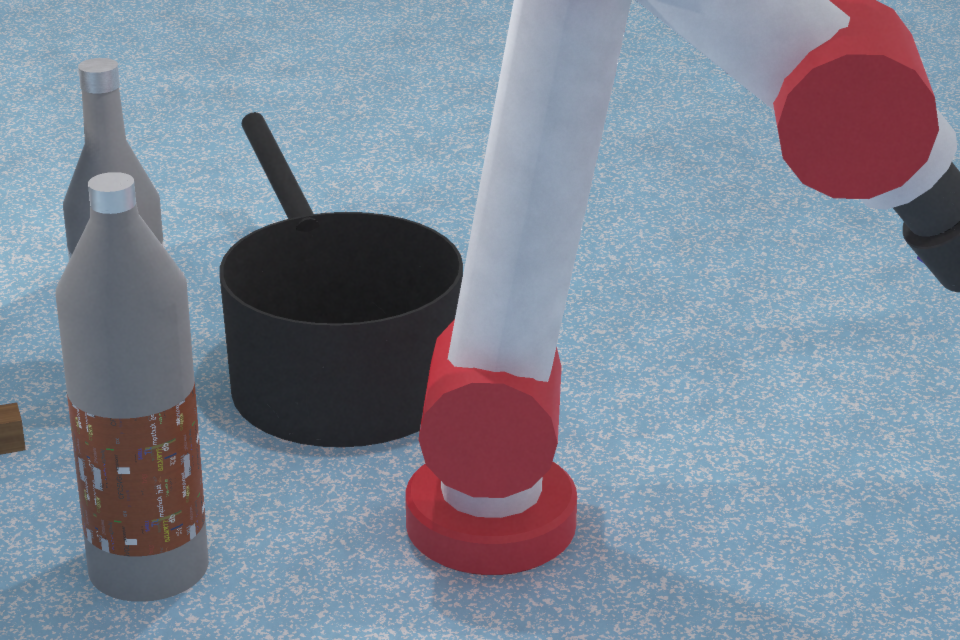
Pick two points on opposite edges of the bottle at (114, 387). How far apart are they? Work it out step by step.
Actual size ≈ 8.6 cm
Endpoints: (67, 392), (194, 381)
Apparent size = √((194 - 67)² + (392 - 381)²) = 127 px
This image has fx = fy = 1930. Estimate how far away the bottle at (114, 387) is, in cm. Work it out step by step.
Distance = focal length × actual size / apparent size = 1930 × 8.6 / 127 = 130.7 cm
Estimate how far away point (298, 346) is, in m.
1.51
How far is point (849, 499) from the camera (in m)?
1.50
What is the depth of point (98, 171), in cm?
149.1
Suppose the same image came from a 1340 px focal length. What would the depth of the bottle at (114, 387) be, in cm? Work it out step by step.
Distance = focal length × actual size / apparent size = 1340 × 8.6 / 127 = 90.7 cm
